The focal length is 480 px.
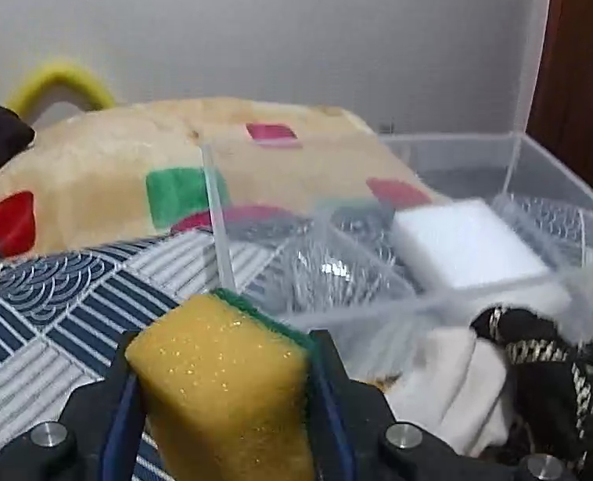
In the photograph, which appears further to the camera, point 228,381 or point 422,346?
point 422,346

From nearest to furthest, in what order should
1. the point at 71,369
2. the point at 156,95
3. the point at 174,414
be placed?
1. the point at 174,414
2. the point at 71,369
3. the point at 156,95

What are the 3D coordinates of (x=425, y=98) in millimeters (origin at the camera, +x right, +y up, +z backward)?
(577, 614, -2000)

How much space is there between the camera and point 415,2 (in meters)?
1.74

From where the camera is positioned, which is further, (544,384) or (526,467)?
(544,384)

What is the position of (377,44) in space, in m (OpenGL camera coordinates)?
(0.336, 0.763, -1.767)

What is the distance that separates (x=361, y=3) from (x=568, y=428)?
1.79 m

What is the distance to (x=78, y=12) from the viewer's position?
1.27 metres

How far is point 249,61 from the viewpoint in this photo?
1.60m

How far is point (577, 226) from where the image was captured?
0.30m

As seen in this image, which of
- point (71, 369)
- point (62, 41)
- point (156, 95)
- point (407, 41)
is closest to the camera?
point (71, 369)

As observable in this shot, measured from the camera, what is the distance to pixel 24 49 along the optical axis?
124.9cm

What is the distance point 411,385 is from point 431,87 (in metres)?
2.02

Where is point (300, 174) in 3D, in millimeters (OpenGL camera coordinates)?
(3, 45, -330)

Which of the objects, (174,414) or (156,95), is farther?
(156,95)

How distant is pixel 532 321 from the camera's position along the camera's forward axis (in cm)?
18.3

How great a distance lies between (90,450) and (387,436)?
0.05 m

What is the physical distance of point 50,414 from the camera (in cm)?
20.9

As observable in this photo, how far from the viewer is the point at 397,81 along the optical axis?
74.69 inches

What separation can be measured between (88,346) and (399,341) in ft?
0.55

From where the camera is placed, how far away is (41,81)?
130.6 cm

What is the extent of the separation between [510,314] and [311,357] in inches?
4.87

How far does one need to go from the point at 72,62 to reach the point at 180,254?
52.36 inches
